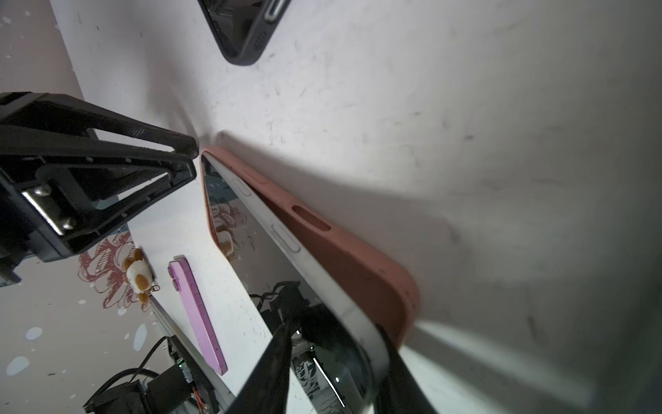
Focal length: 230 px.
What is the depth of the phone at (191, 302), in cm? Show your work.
Actual size ≈ 14.6 cm
Endpoints: (175, 259), (220, 374)
Size in the image = √((220 - 175)² + (374 - 259)²) = 123 px
Depth = focal length · actual size / size in the image = 230 · 14.6 / 123 = 27.3 cm
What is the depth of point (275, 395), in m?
0.067
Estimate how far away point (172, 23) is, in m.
0.146
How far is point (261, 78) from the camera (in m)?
0.105
